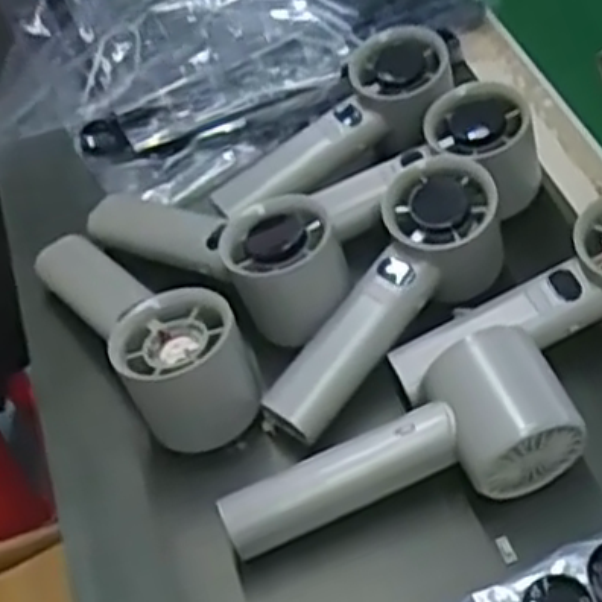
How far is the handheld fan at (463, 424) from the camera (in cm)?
43.8
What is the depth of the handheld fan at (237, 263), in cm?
52.2
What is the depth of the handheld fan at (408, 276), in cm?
49.3
